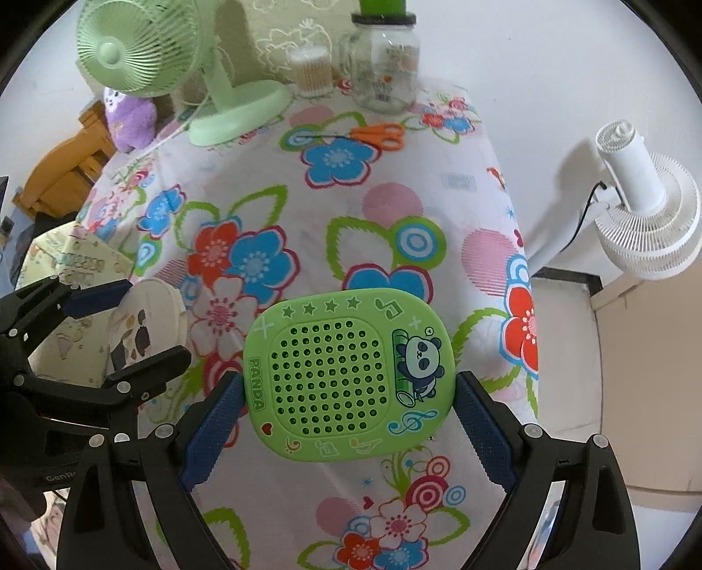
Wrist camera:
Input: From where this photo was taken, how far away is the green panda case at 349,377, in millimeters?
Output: 106
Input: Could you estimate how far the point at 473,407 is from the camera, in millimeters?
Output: 87
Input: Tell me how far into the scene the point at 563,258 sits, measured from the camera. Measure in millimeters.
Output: 805
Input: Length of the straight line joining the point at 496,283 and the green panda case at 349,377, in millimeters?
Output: 153
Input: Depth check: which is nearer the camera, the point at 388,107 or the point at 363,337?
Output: point at 363,337
